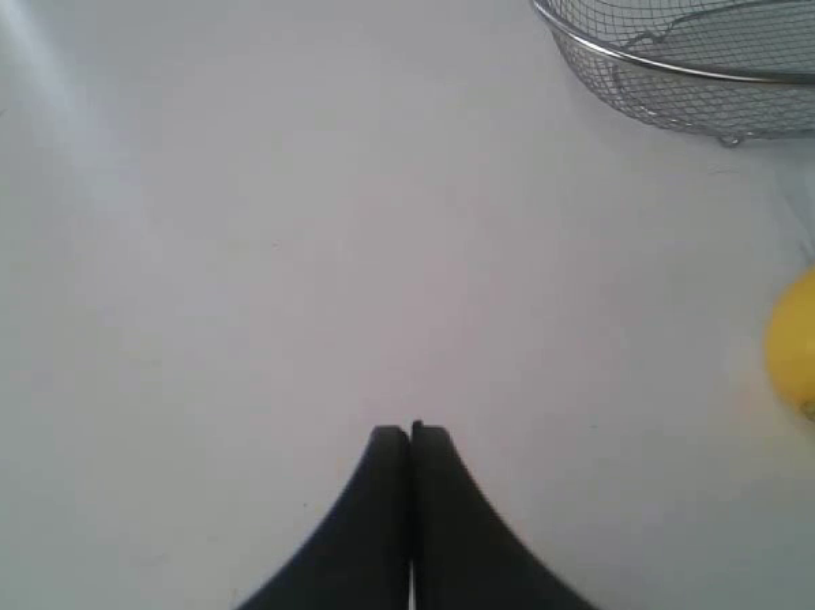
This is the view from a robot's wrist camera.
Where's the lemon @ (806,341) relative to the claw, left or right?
right
